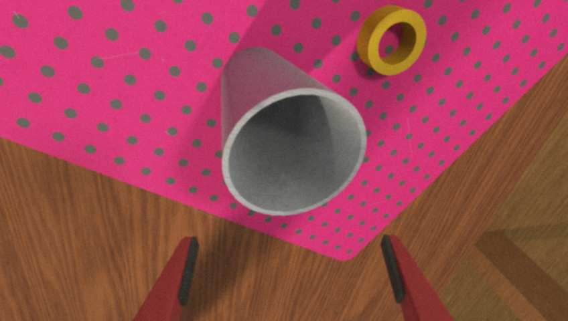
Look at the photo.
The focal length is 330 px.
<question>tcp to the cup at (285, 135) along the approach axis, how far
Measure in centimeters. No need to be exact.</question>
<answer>Approx. 11 centimeters.</answer>
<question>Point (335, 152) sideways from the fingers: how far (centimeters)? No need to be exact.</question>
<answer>Right 3 centimeters.</answer>
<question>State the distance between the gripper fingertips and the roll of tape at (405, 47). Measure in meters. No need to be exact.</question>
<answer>Approx. 0.21 meters.</answer>
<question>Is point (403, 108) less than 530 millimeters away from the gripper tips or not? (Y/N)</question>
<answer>Y.</answer>
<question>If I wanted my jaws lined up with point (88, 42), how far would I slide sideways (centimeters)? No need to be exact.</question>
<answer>Left 13 centimeters.</answer>
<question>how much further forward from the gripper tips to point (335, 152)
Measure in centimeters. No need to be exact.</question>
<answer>Approx. 8 centimeters.</answer>
